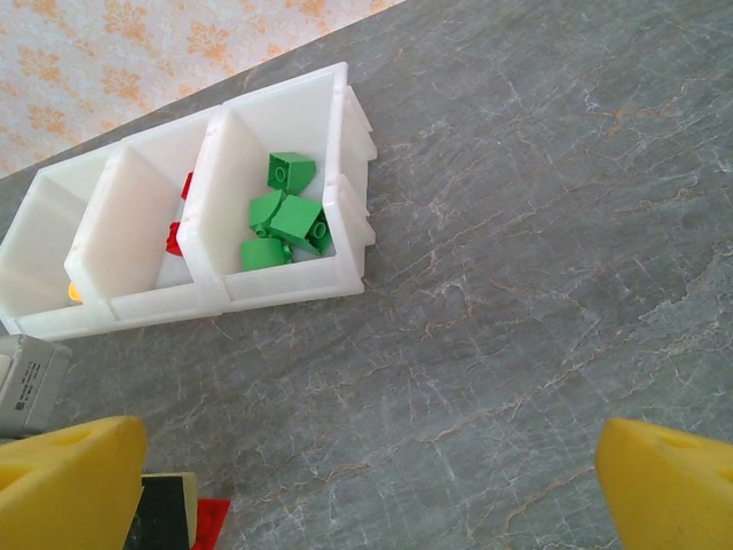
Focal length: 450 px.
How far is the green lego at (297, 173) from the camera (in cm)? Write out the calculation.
Real span ~ 4.3 cm
Edge pixels: (268, 173), (314, 173)
Span in the image = 314 - 268 = 46 px
Distance from the camera = focal length * real span / span in the image = 450 * 4.3 / 46 = 42.1 cm
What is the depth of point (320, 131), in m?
0.402
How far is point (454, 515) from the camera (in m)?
0.249
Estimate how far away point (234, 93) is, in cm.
55.0
